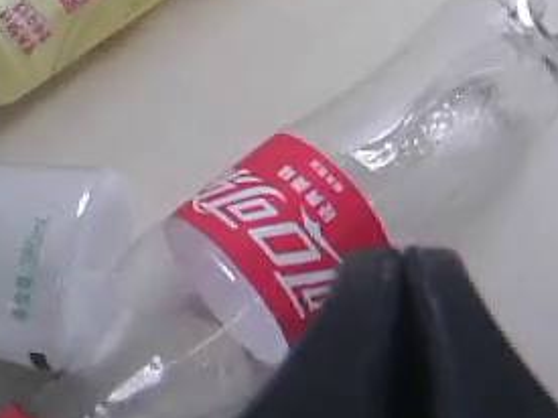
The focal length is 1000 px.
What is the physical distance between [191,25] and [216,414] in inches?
6.78

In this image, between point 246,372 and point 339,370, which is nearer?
point 339,370

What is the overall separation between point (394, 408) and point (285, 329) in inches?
8.31

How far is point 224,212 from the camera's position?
0.314 m

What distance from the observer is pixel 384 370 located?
9.2 cm

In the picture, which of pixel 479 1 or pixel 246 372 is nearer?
pixel 246 372

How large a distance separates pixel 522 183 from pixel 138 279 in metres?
0.147

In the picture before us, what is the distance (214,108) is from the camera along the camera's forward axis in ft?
1.334

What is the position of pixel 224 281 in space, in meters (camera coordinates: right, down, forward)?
(-0.016, 0.021, 0.309)

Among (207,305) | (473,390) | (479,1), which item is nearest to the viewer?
(473,390)

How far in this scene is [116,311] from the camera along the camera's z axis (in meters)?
0.331

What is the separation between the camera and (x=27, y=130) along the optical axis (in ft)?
1.328

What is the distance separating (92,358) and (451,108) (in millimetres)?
144

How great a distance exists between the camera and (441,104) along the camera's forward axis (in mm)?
350

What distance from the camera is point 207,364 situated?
31.6 cm

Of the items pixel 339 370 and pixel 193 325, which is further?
pixel 193 325

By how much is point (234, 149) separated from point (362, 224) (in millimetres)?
94

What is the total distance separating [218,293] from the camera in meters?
0.311

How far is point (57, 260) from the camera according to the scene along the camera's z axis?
309 millimetres

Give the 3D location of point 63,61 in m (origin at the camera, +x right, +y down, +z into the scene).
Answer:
(-0.083, -0.057, 0.397)

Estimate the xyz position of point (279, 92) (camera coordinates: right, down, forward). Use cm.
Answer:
(0.0, -4.7, 40.9)

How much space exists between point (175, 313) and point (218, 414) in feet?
0.119

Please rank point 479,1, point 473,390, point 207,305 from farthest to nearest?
point 479,1 → point 207,305 → point 473,390
